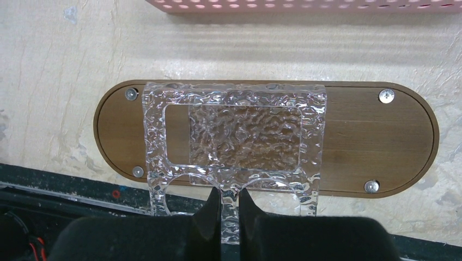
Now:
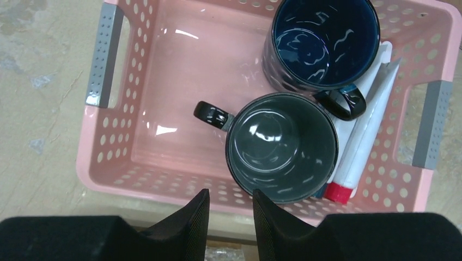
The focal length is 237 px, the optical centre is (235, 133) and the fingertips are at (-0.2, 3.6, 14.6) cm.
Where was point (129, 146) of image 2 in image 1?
out of view
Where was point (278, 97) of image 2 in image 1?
out of view
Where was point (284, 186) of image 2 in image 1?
out of view
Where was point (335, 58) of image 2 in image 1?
out of view
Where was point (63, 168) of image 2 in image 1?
[100, 36]
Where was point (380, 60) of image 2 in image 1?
out of view
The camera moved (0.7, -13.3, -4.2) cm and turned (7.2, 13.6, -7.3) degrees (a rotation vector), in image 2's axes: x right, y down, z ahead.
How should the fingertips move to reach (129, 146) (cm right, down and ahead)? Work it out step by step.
Same point in image 1: out of view, so can't triangulate
Depth by eye ≈ 25.3 cm
Right of the camera = (x - centre x) × depth / focal length = (129 - 235) × 25.3 / 237 = -11.3 cm
Down from the camera = (y - centre y) × depth / focal length = (146 - 133) × 25.3 / 237 = 1.4 cm
From the fingertips = (right, down, depth) - fingertips = (-11.3, 1.4, 25.3) - (-0.2, 3.6, 14.6) = (-11.1, -2.2, 10.7) cm
Is that point where the fingertips would close? no
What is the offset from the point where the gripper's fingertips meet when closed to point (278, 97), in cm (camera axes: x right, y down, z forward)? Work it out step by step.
Same point in image 1: out of view, so can't triangulate
Depth by eye ≈ 19.1 cm
Right of the camera = (x - centre x) × depth / focal length = (278 - 235) × 19.1 / 237 = 3.5 cm
Down from the camera = (y - centre y) × depth / focal length = (97 - 133) × 19.1 / 237 = -2.9 cm
From the fingertips = (right, down, depth) - fingertips = (3.5, -2.9, 19.1) - (-0.2, 3.6, 14.6) = (3.7, -6.5, 4.5) cm
Is that point where the fingertips would close? no
